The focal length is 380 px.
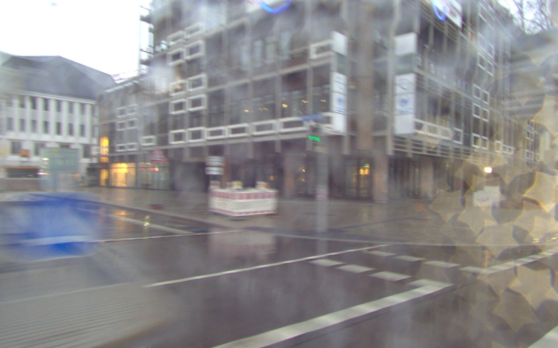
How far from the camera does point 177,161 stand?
3908 cm

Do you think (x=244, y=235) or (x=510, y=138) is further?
(x=510, y=138)

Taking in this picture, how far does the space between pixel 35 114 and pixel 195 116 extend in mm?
32584

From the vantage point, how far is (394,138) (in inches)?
845

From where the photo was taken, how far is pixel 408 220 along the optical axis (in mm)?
14943

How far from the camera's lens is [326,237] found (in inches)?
435

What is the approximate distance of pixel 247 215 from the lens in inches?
612

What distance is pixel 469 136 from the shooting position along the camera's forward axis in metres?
35.3

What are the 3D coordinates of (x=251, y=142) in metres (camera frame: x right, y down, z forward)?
(-1.92, -2.08, 26.19)

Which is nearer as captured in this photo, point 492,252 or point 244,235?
point 492,252

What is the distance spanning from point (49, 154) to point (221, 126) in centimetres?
1879

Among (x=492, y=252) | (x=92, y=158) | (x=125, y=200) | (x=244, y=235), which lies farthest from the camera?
(x=92, y=158)

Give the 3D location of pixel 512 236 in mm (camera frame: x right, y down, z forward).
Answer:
(7013, 1811, 12024)

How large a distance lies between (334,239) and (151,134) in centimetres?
3048

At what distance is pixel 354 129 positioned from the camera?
21962mm

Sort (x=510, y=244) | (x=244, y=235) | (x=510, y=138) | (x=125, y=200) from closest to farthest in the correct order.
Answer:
(x=510, y=244) → (x=244, y=235) → (x=125, y=200) → (x=510, y=138)

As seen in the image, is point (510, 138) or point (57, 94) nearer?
point (510, 138)

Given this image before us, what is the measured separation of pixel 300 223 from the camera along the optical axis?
1393cm

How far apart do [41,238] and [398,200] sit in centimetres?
2531

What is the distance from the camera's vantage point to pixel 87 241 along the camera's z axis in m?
8.83

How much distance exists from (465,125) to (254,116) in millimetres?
19261

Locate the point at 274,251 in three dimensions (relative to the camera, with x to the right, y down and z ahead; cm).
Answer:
(-20, 310, 1600)

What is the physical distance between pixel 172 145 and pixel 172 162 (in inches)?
268
